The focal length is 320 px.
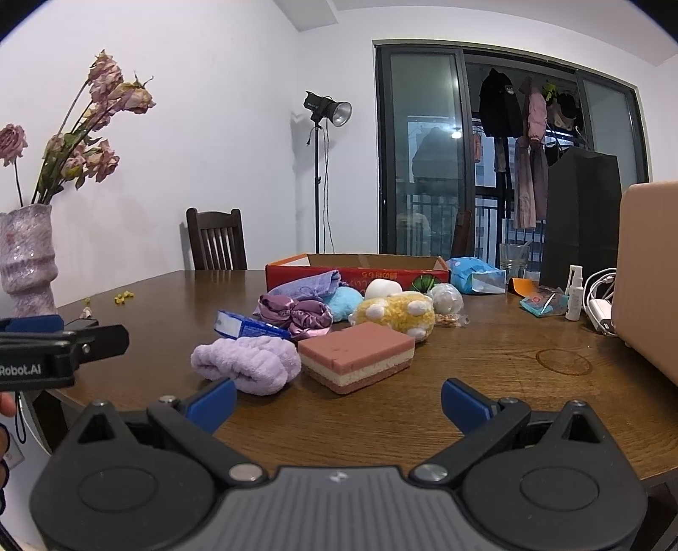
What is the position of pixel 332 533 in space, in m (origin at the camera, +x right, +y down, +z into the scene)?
(-0.001, 0.036, 0.040)

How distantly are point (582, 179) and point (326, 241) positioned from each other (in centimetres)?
184.1

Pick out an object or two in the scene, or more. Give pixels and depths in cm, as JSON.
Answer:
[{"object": "lilac headband", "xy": [248, 363], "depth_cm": 25.5}]

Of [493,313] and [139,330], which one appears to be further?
[493,313]

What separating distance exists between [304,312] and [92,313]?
51.4 cm

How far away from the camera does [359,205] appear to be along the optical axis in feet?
6.877

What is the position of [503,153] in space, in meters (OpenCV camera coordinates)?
(1.713, -1.600, 2.710)

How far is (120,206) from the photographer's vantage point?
0.777m

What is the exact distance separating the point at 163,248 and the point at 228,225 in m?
0.396

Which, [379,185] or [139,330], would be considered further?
[379,185]

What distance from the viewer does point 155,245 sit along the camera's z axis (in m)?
0.965

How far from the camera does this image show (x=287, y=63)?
1.739 m

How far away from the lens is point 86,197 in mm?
640

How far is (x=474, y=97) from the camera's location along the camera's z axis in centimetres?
242.7

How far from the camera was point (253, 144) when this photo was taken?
154.4 centimetres

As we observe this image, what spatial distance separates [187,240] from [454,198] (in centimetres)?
181.5

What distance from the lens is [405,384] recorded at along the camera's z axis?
0.288 metres

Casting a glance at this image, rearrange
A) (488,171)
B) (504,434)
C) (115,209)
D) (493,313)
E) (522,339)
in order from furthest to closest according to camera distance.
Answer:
(488,171), (115,209), (493,313), (522,339), (504,434)
